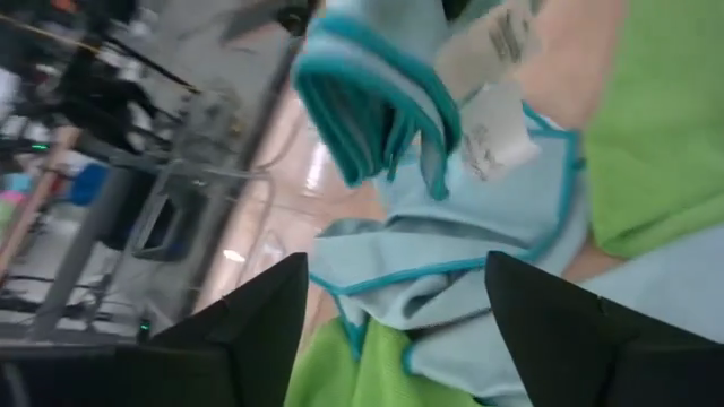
wrist frame vert delta from the gripper axis to the green towel at pixel (654,135) = up: 22 mm
estimated depth of the green towel at pixel (654,135) = 217 mm
